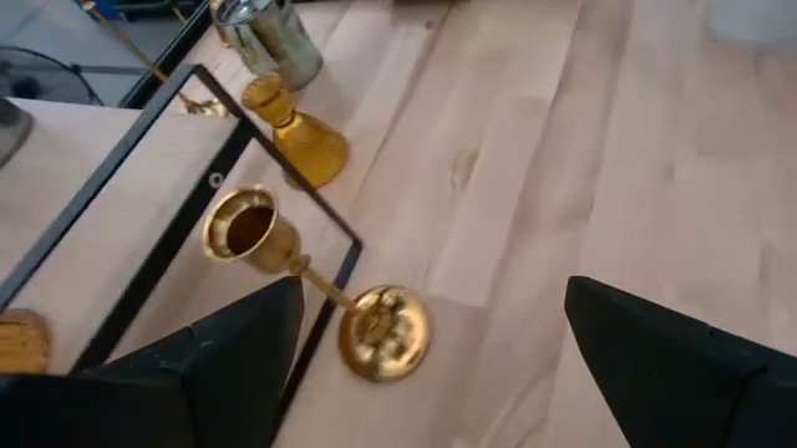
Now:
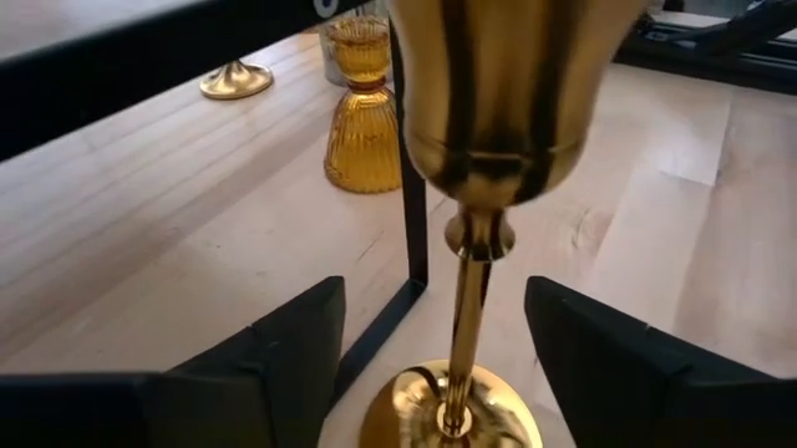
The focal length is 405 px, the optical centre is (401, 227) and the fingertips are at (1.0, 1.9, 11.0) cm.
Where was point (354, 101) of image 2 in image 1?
[281, 133]
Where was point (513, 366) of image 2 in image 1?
[416, 276]
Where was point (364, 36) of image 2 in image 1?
[267, 96]
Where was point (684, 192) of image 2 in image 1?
[530, 111]
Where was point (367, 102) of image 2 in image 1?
[290, 129]
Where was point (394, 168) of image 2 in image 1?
[327, 162]
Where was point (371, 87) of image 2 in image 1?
[287, 121]
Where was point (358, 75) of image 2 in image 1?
[275, 120]
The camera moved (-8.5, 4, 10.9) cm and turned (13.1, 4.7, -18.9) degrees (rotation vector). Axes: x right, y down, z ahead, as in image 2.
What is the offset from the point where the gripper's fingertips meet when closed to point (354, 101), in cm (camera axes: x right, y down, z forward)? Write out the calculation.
Match in image 1: (281, 133)
Lens distortion: small
Without the rotation = (281, 133) rotated by (-13.1, -4.7, 18.9) degrees = (271, 186)
Parallax in y = 186 - 101 = 85 px
Pixels from centre = 186 - 227 = -41 px
Depth = (focal length * move down - pixels from centre * move ahead) / parallax = (405 * 4 - (-41) * 10.9) / 85 = (1620 - (-446.9)) / 85 = 2066.9 / 85 = 24.3 cm
Right of the camera = (x - centre x) * depth / focal length = (354 - 401) * 24.3 / 405 = -2.8 cm
Down from the camera = (y - centre y) * depth / focal length = (101 - 227) * 24.3 / 405 = -7.6 cm
From the fingertips = (right, down, depth) - fingertips = (-2.8, -7.6, 24.3) - (1.0, 1.9, 11.0) = (-3.8, -9.5, 13.3) cm
If I closed now, would that point be between the fingertips? no
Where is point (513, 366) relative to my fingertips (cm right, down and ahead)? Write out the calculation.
Match in image 1: (416, 276)
Lens distortion: small
Without the rotation = (416, 276) rotated by (-13.1, -4.7, 18.9) degrees = (350, 370)
Parallax in x = 350 - 513 = -163 px
Pixels from centre = 350 - 401 = -51 px
Depth = (focal length * move right - pixels from centre * move ahead) / parallax = (405 * (-8.5) - (-51) * 10.9) / (-163) = (-3442.5 - (-555.9)) / (-163) = -2886.6 / (-163) = 17.7 cm
Right of the camera = (x - centre x) * depth / focal length = (513 - 401) * 17.7 / 405 = 4.9 cm
Down from the camera = (y - centre y) * depth / focal length = (366 - 227) * 17.7 / 405 = 6.1 cm
From the fingertips = (right, down, depth) - fingertips = (4.9, 6.1, 17.7) - (1.0, 1.9, 11.0) = (3.9, 4.2, 6.7) cm
If I closed now, would that point be between the fingertips? no
